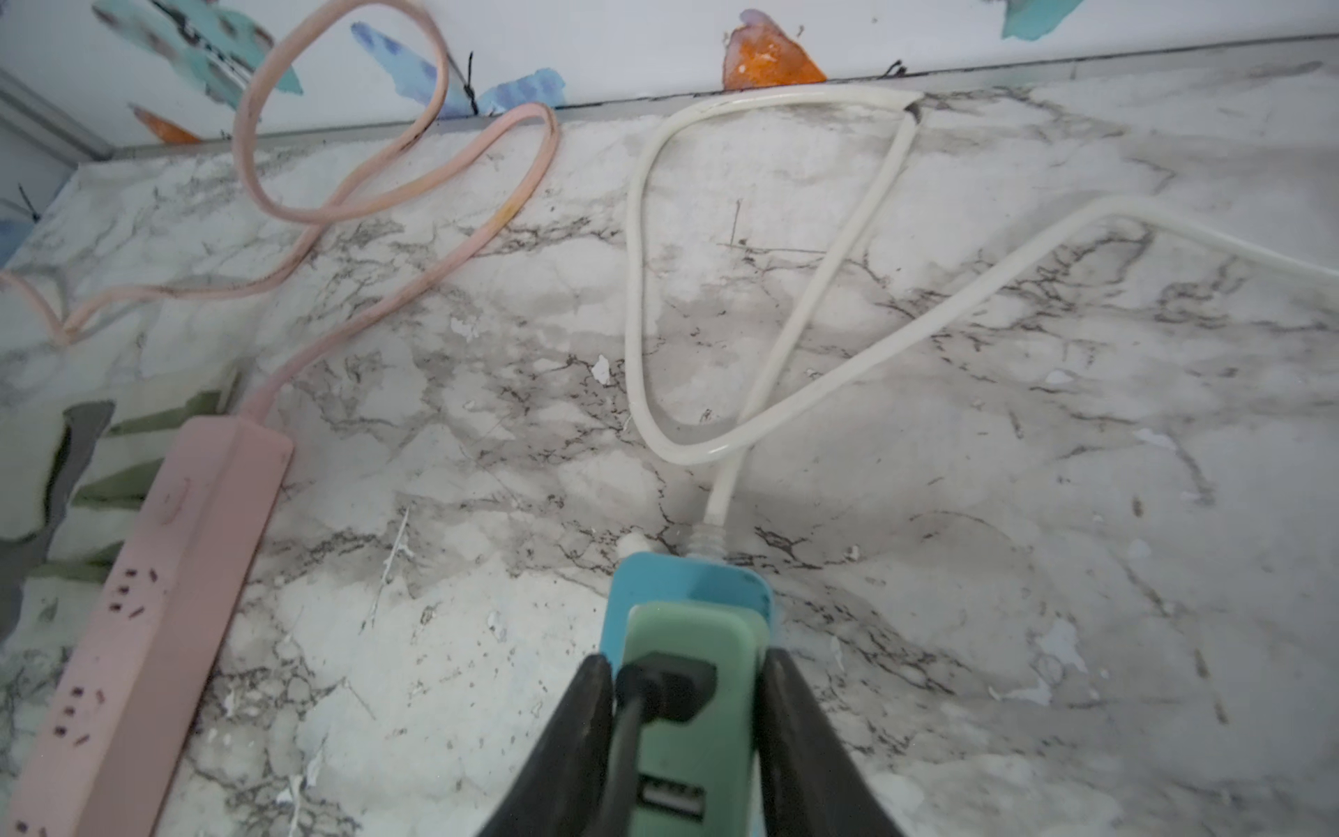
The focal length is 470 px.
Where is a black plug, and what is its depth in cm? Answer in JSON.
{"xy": [671, 681], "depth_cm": 7.8}
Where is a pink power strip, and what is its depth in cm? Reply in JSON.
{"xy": [141, 635], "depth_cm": 18.5}
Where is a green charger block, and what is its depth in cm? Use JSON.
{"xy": [694, 759], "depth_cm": 7.6}
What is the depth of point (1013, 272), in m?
0.174
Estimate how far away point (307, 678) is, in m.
0.191
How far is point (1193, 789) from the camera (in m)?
0.118
